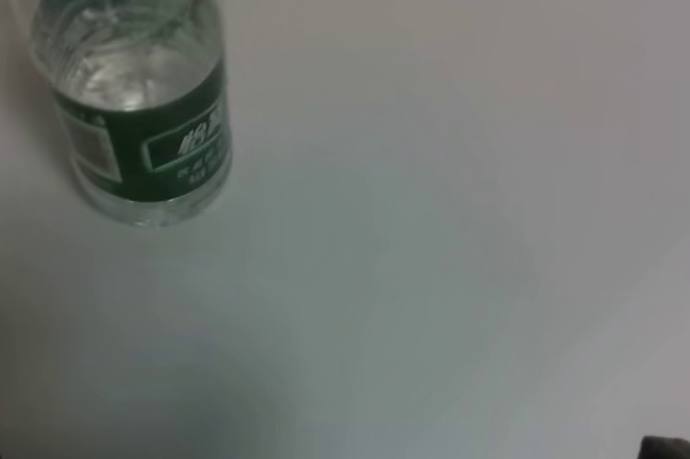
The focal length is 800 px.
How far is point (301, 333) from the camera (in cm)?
28.8
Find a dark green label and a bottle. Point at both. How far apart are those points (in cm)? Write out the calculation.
Dark green label: at (156, 153), depth ≈ 25.8 cm
Bottle: at (132, 67), depth ≈ 23.0 cm
Offset in the image plane ≈ 1.9 cm
Depth offset = 25.8 - 23.0 = 2.8 cm
Total distance = √(offset in the image plane² + depth offset²) = √(1.9² + 2.8²) = 3.4 cm
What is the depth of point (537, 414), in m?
0.280
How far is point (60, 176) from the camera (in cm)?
31.2
